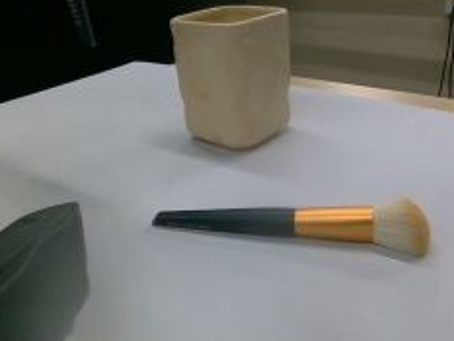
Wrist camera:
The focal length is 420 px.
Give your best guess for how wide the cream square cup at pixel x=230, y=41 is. Maybe 9.5 cm.
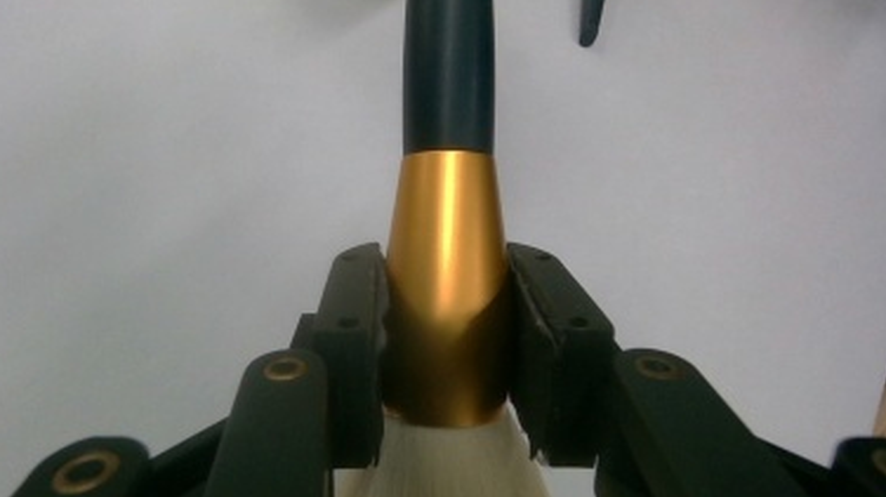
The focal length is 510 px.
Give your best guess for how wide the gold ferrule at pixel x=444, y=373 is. Maybe 1.8 cm.
